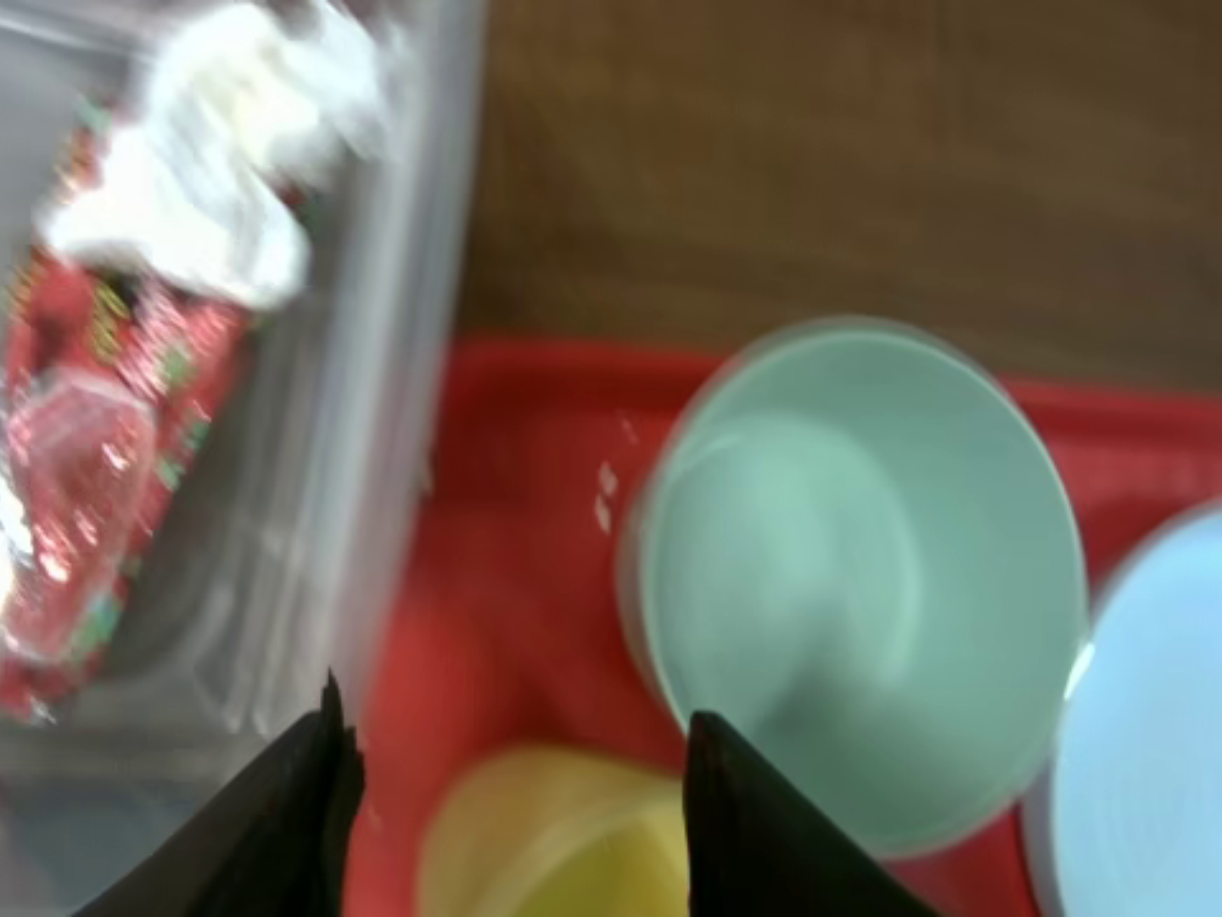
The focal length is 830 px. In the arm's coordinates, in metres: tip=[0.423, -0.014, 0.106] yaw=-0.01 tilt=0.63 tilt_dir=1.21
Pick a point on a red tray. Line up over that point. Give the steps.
Red tray: at (505, 673)
Going straight down, the gripper lands at: (402, 654)
Offset right in the picture ≈ 0.026 m
Offset up in the picture ≈ -0.006 m
Picture right, in the arm's axes = (cos(yaw), sin(yaw)) = (cos(-0.01), sin(-0.01)) = (1.000, -0.010)
Picture up, in the arm's axes = (-sin(yaw), cos(yaw)) = (0.010, 1.000)
Move = offset right * picture right + offset up * picture up = 0.026 * (1.000, -0.010) + (-0.006) * (0.010, 1.000) = (0.026, -0.006) m
New position = tip + move = (0.423, -0.014) + (0.026, -0.006) = (0.449, -0.020) m
Length of the move = sqrt(0.026^2 + (-0.006)^2) = 0.027 m
Lined up before the move (within 0.02 m)? 0.027 >= 0.02, so no
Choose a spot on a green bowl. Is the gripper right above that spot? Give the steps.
Green bowl: at (851, 576)
Going straight down, the gripper lands at: (402, 654)
Offset right in the picture ≈ 0.131 m
Offset up in the picture ≈ 0.019 m
Picture right, in the arm's axes = (cos(yaw), sin(yaw)) = (cos(-0.01), sin(-0.01)) = (1.000, -0.010)
Picture up, in the arm's axes = (-sin(yaw), cos(yaw)) = (0.010, 1.000)
Move = offset right * picture right + offset up * picture up = 0.131 * (1.000, -0.010) + 0.019 * (0.010, 1.000) = (0.131, 0.018) m
New position = tip + move = (0.423, -0.014) + (0.131, 0.018) = (0.554, 0.004) m
Length of the move = sqrt(0.131^2 + 0.018^2) = 0.132 m
Lined up (within 0.02 m)? 0.132 >= 0.02, so no
